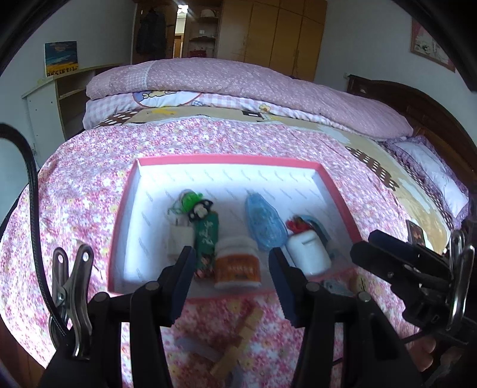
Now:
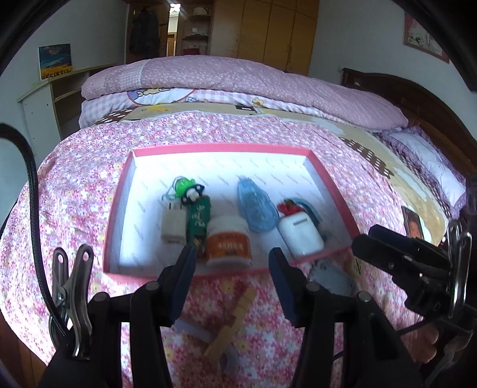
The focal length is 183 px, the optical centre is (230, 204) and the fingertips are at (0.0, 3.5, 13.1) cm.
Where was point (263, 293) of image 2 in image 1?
[269, 313]
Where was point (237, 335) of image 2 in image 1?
[242, 353]
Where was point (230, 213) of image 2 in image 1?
[239, 231]
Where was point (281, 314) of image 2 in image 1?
[286, 333]
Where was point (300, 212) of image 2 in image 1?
[309, 231]
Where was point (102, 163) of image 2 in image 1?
[105, 169]
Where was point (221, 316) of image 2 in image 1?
[227, 335]
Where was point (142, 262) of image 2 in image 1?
[147, 278]
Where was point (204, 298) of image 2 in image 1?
[211, 316]
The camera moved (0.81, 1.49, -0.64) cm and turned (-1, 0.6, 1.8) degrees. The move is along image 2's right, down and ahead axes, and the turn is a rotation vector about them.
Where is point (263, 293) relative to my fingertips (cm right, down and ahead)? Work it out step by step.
Match in image 1: (269, 313)
Lens distortion: too large to triangulate
Depth by eye ~ 16.2 cm
Right of the camera ~ 3.2 cm
Down from the camera ~ 8.7 cm
From the fingertips = (right, down, depth) - fingertips = (3.2, 8.7, 16.2) - (0.0, 3.5, 13.1) = (3.2, 5.2, 3.1) cm
Between the fingers? no
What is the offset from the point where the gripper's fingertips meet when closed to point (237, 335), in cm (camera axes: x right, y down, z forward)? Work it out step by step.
Match in image 1: (242, 353)
Lens distortion: too large to triangulate
Depth by eye ~ 13.5 cm
Right of the camera ~ 0.6 cm
Down from the camera ~ 11.9 cm
From the fingertips = (right, down, depth) - fingertips = (0.6, 11.9, 13.5) - (0.0, 3.5, 13.1) = (0.6, 8.4, 0.4) cm
Between the fingers? no
